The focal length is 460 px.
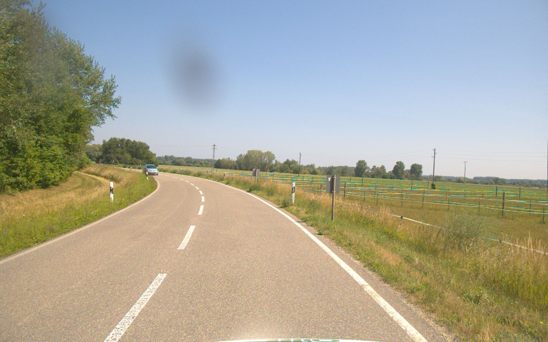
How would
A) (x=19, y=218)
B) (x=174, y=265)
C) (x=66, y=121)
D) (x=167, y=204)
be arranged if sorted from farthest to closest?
(x=66, y=121), (x=167, y=204), (x=19, y=218), (x=174, y=265)

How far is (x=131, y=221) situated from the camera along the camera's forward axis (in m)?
13.7

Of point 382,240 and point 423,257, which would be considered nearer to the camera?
point 423,257

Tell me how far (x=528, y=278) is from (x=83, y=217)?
11.5m

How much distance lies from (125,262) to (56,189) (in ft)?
119

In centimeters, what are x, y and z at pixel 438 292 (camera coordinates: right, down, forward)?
(189, 140, 544)

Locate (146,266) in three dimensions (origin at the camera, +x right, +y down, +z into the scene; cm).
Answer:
(-210, 148, 732)

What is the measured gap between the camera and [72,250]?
8.85m

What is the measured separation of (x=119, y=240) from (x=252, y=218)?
5079 millimetres

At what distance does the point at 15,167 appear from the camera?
1197 inches

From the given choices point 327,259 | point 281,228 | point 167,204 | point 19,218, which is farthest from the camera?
point 167,204

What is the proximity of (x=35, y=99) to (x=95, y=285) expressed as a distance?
2802 cm

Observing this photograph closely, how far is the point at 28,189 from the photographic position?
111ft

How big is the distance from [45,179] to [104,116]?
1683cm

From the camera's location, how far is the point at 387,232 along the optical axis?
40.3 ft

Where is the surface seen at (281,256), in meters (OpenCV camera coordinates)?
(0.05, 1.50, 8.21)

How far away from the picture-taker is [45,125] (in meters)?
36.7

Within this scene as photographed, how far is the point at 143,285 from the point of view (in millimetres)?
6164

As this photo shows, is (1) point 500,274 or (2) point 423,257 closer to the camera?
(1) point 500,274

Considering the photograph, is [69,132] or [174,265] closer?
[174,265]

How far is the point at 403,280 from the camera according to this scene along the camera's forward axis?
643 cm

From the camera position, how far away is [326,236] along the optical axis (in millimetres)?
10571

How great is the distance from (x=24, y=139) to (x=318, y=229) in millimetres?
27481
